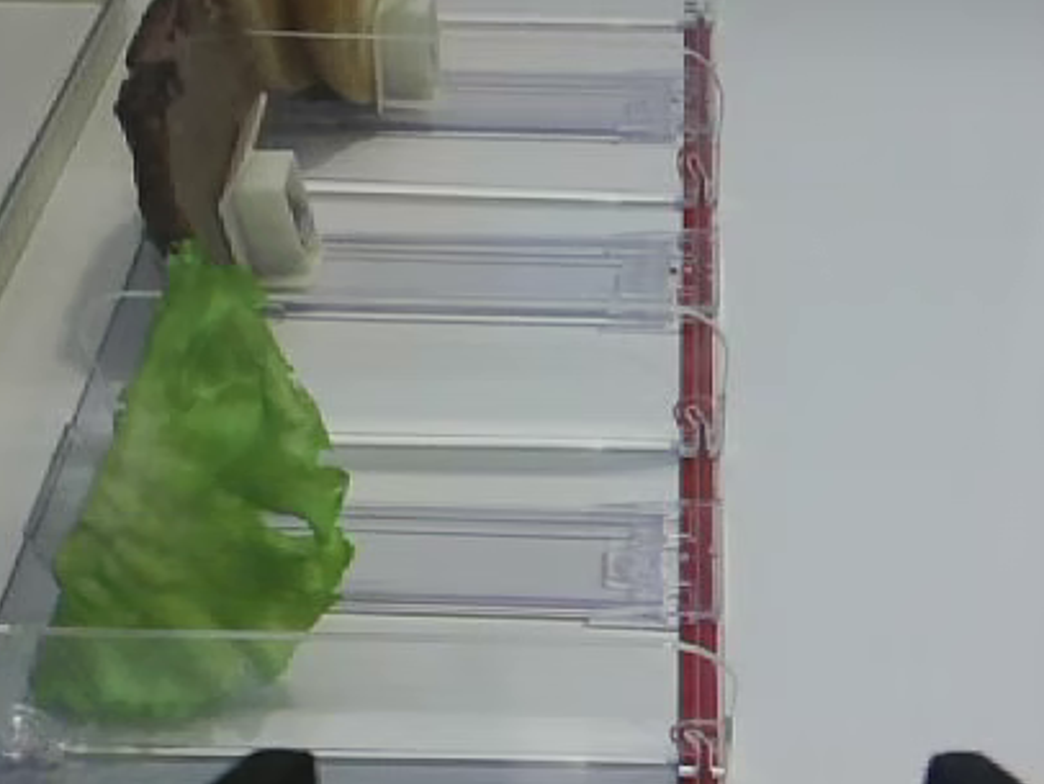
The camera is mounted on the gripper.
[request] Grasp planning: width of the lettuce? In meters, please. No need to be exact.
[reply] 0.06m.
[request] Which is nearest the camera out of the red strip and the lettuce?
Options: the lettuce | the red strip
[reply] the lettuce
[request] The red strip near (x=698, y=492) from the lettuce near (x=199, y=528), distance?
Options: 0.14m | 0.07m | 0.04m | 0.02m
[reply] 0.14m
